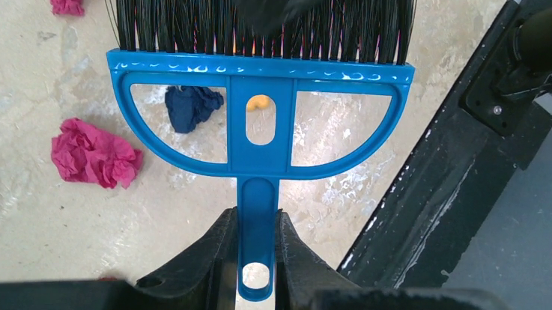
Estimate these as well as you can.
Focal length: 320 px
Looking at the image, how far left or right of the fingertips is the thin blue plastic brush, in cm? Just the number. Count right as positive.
2.2

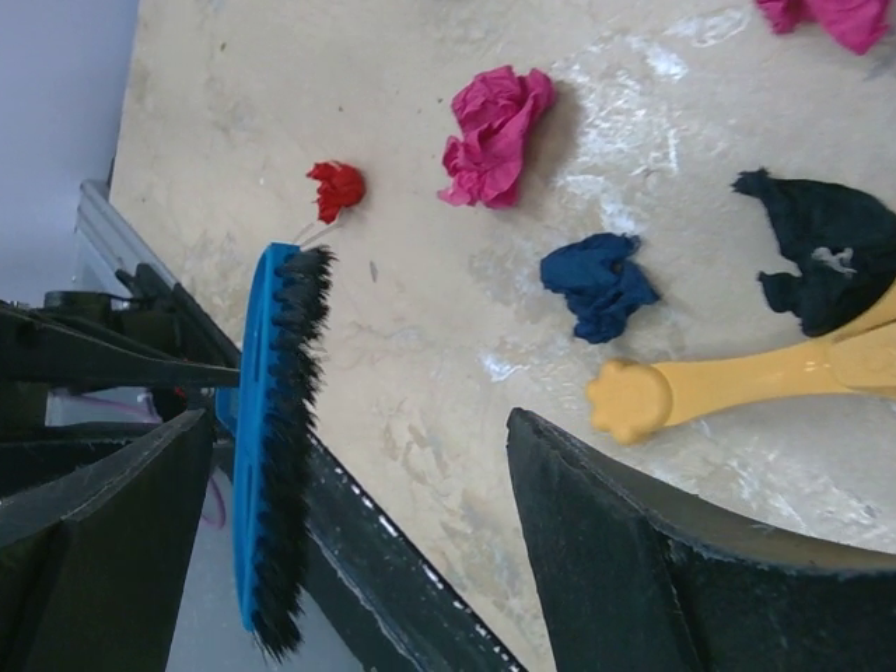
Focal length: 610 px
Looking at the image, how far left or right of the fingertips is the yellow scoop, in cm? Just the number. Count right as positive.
16.5

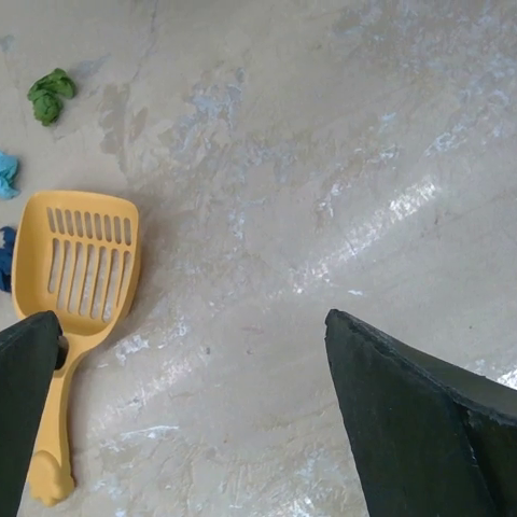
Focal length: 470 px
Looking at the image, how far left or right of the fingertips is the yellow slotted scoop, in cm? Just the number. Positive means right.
-8.8

